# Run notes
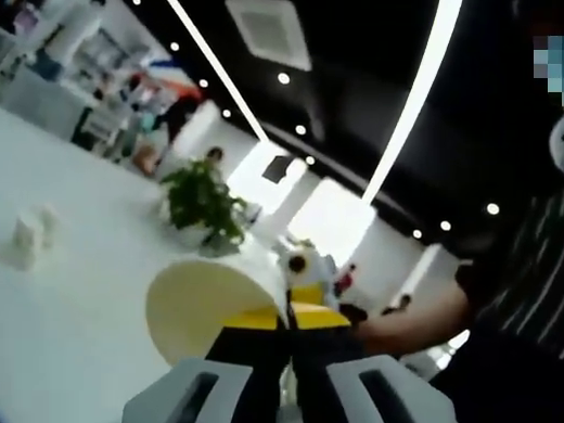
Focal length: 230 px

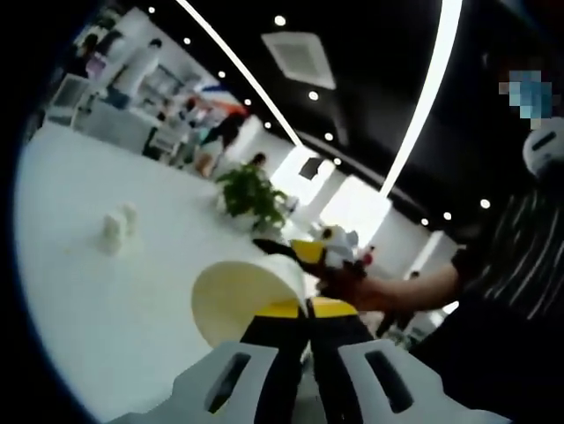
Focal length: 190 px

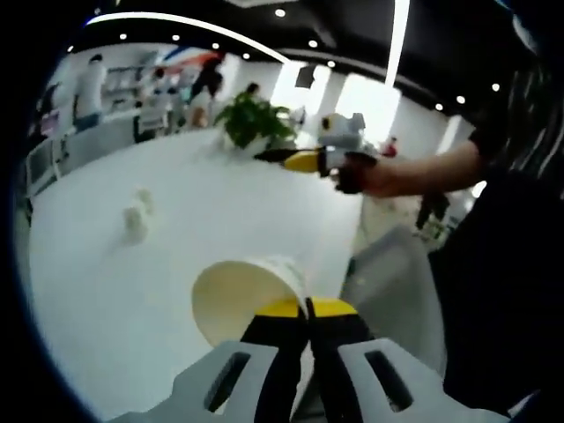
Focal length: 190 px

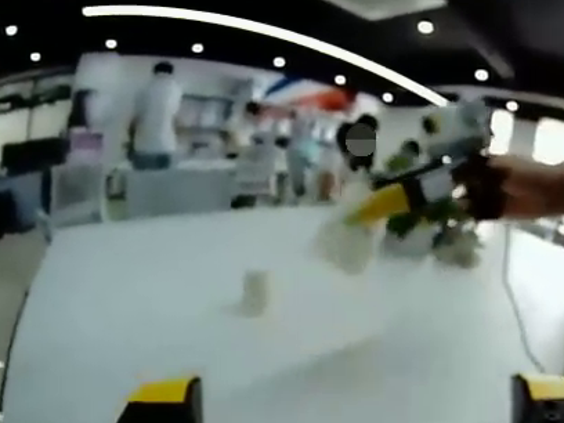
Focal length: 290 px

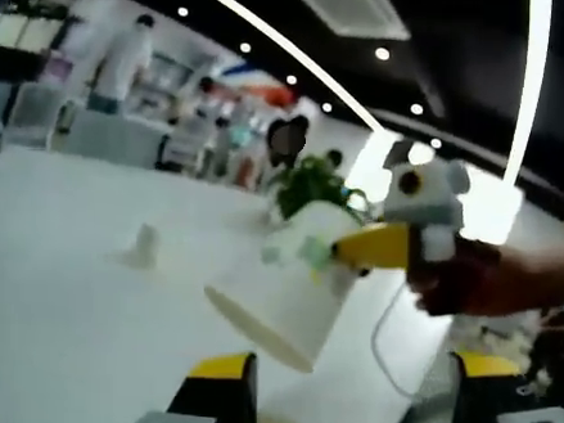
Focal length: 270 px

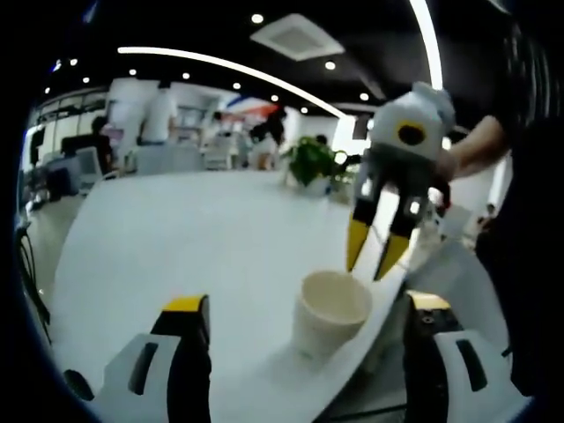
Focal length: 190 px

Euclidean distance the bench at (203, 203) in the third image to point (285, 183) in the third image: 13.0 in
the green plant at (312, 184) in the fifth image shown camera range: 33.5 in
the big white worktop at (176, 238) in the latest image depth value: 14.1 in
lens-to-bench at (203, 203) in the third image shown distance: 18.5 in
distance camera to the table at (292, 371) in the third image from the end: 13.9 in
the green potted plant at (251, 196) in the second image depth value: 30.6 in
